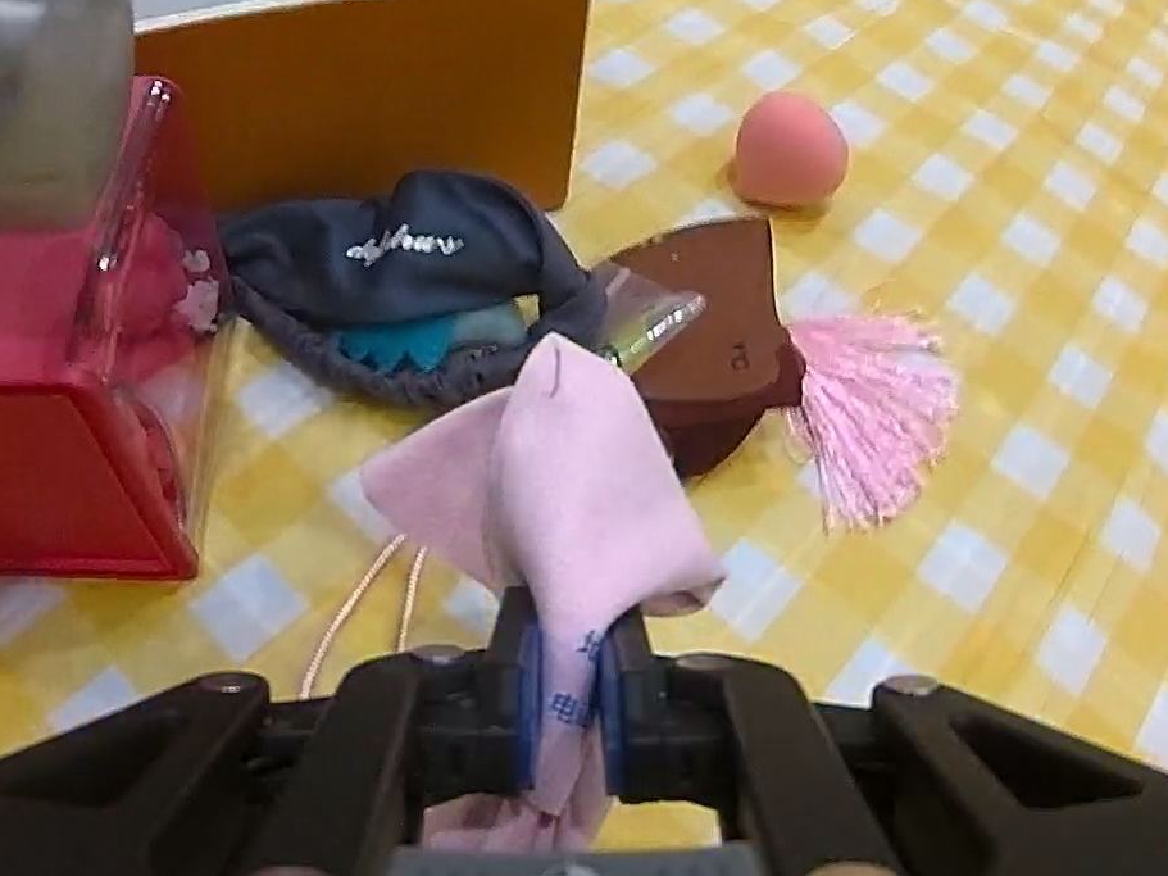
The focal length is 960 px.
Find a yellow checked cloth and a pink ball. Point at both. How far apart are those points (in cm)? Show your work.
Yellow checked cloth: pixel (1054, 92), depth ≈ 52.2 cm
Pink ball: pixel (791, 157), depth ≈ 40.5 cm
Difference in the image plane ≈ 21.8 cm
Depth difference = 52.2 - 40.5 = 11.7 cm
Straight-line distance = sqrt(difference in the image plane^2 + depth difference^2) = sqrt(21.8^2 + 11.7^2) = 24.7 cm
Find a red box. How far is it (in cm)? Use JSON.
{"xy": [8, 399], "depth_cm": 21.0}
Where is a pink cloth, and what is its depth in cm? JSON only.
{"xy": [549, 486], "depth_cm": 14.0}
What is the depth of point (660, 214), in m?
0.42
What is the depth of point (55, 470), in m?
0.24
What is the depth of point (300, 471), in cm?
32.7
